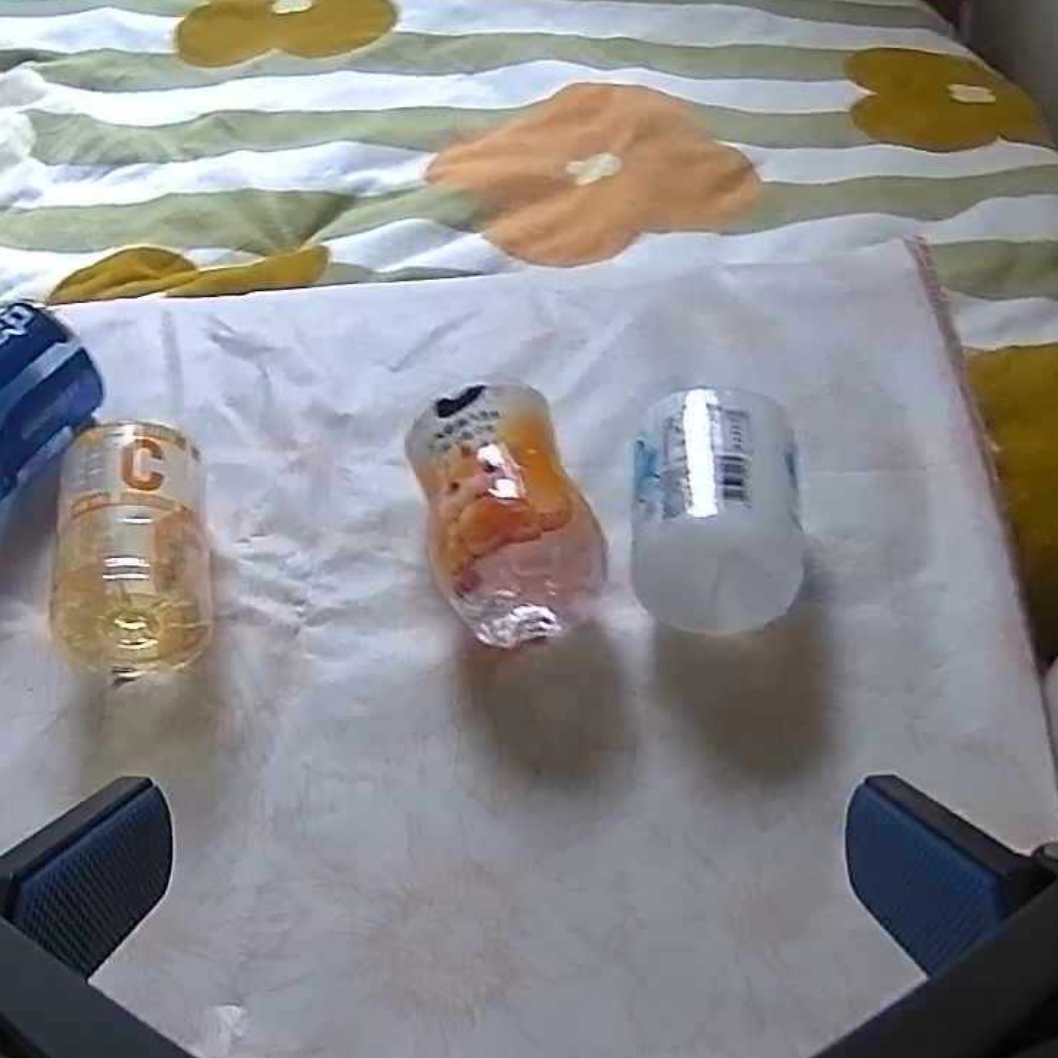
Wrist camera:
(1) Pushing the white frosted cup at pixel (x=719, y=510) from its right side in the image, would it travel toward the middle or the edge of the photo?
Solution: The middle
(2) Which way do you tap the white frosted cup at pixel (x=719, y=510), right or left in this view, to open the gap between it and the orange cup at pixel (x=509, y=510)?
Solution: Right
